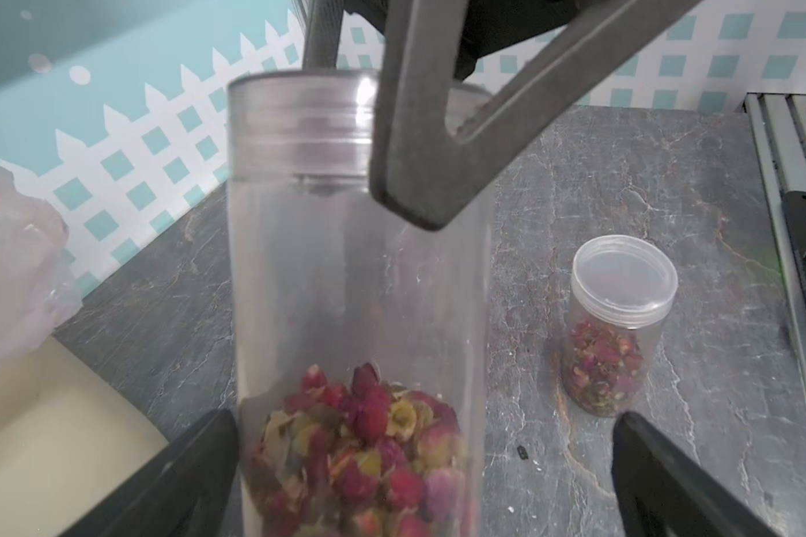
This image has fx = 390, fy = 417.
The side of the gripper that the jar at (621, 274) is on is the right.
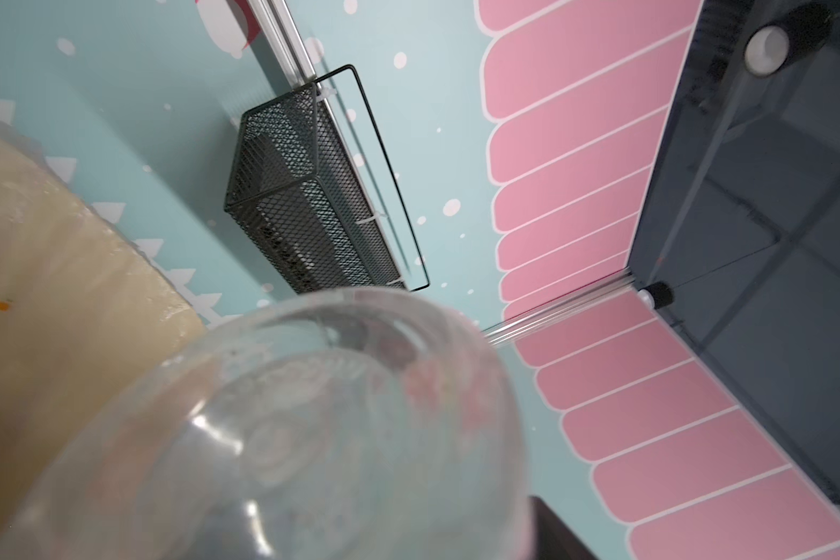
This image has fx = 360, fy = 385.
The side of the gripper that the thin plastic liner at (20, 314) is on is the left.
